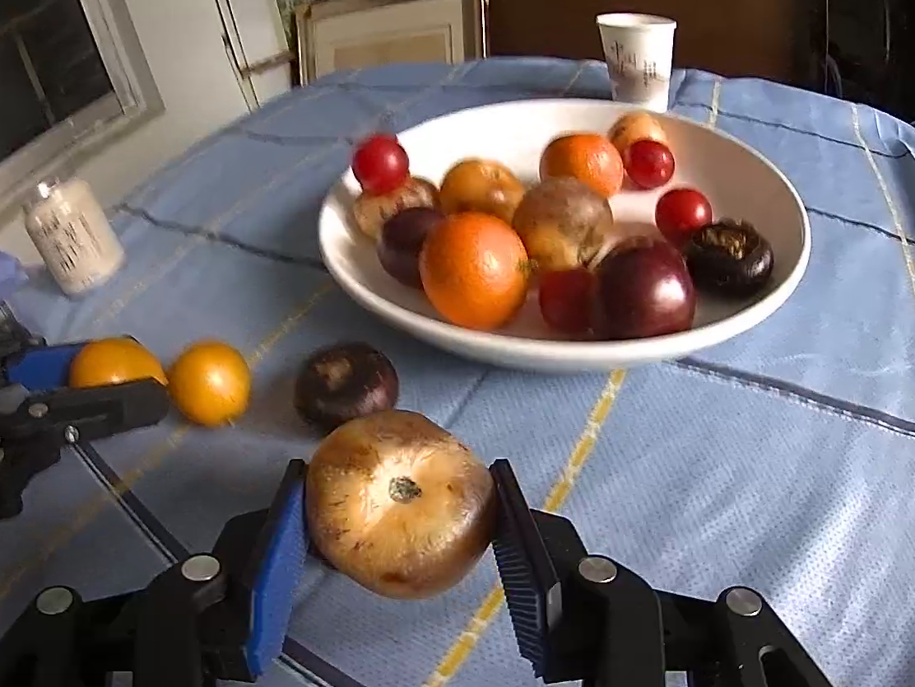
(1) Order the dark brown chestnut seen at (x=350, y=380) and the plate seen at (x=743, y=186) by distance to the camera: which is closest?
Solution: the dark brown chestnut
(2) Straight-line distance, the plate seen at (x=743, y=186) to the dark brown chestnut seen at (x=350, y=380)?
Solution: 23.8 cm
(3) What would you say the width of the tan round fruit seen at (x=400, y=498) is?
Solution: 4.4 cm
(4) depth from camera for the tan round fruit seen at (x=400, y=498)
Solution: 10.5 cm
